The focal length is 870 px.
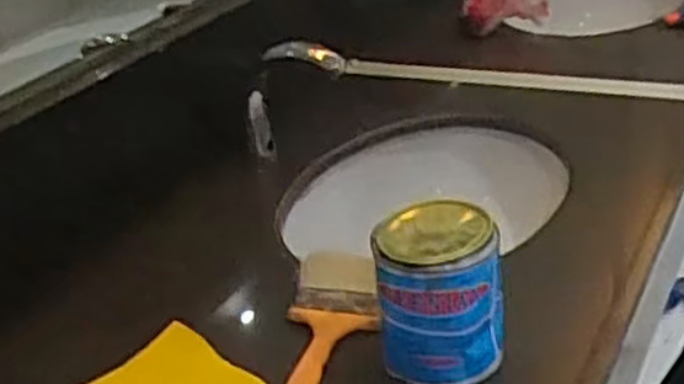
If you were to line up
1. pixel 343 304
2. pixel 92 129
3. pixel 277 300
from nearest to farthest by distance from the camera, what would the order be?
1. pixel 343 304
2. pixel 92 129
3. pixel 277 300

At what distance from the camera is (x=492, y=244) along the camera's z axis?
701mm

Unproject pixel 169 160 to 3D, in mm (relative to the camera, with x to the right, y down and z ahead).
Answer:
(-252, -46, 1271)

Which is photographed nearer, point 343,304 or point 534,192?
point 343,304

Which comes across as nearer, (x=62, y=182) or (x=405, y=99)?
(x=62, y=182)

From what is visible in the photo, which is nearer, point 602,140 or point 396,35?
point 602,140

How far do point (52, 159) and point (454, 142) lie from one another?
57.1 centimetres

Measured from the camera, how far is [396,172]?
4.056ft

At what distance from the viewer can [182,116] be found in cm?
126.3

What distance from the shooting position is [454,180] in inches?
49.32

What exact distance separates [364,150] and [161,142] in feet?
0.973

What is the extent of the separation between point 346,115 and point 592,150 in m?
0.390

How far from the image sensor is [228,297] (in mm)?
1362

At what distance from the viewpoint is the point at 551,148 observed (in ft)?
4.134

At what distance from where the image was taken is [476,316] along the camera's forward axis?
2.383 ft

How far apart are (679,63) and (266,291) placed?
0.842 meters

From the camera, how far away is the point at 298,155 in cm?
147.2

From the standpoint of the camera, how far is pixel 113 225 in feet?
4.196

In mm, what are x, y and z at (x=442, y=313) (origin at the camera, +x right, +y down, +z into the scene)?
(82, 99, 717)

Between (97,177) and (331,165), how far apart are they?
1.122 feet

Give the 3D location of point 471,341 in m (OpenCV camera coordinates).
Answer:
(0.109, 0.126, 0.735)

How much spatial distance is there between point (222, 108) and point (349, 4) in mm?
288

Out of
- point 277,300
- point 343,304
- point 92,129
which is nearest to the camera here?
point 343,304
